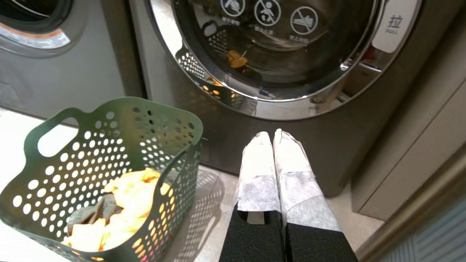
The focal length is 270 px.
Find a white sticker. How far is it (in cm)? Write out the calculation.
Pixel: (386, 40)
Edges: (382, 18), (407, 28)
Apparent size = sqrt((407 - 382)^2 + (28 - 18)^2) = 27 px
Actual size ≈ 5.0 cm
Depth = focal length * actual size / apparent size = 270 * 5.0 / 27 = 50.0 cm
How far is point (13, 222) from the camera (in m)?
0.485
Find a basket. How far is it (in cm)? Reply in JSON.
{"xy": [138, 134], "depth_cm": 75.5}
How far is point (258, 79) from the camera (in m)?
0.641
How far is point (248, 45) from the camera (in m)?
0.594
